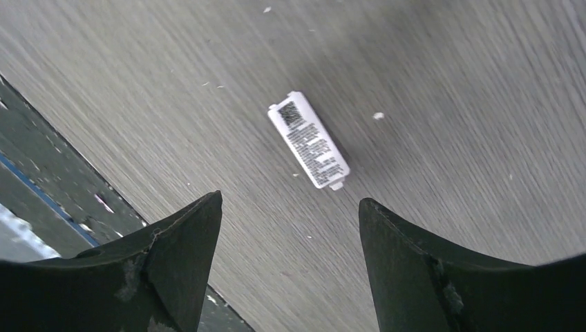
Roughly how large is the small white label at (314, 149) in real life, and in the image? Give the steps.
Real size ≈ 6.3 cm
Endpoints: (283, 101), (339, 187)
Size in pixels = √((339 − 283)² + (187 − 101)²) = 103 px
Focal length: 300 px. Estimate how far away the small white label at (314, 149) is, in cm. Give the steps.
Depth = focal length × real size / size in pixels = 300 × 6.3 / 103 = 18.3 cm
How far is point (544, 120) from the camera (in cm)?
15.1
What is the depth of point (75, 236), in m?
0.254
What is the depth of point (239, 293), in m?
0.253
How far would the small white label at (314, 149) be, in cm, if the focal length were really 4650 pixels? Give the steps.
Depth = focal length × real size / size in pixels = 4650 × 6.3 / 103 = 284.4 cm
